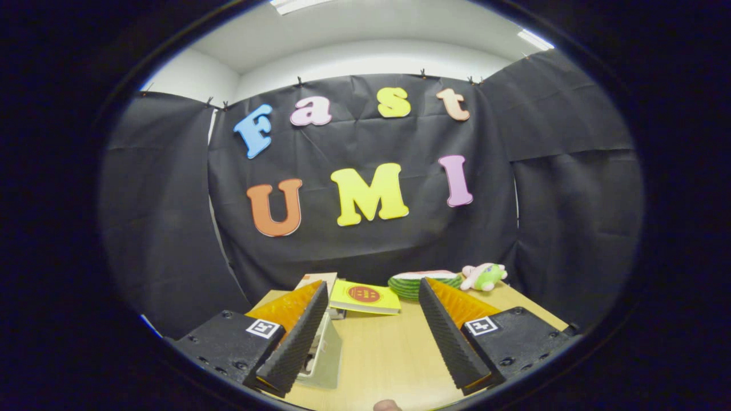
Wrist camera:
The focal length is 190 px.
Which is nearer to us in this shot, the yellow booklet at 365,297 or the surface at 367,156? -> the yellow booklet at 365,297
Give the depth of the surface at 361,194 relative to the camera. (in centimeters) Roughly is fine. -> 96 cm
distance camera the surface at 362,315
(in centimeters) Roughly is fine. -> 64 cm
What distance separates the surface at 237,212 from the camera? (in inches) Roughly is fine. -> 36 in
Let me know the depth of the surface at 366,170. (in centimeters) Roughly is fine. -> 96 cm
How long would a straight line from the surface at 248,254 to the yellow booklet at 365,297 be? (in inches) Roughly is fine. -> 29 in
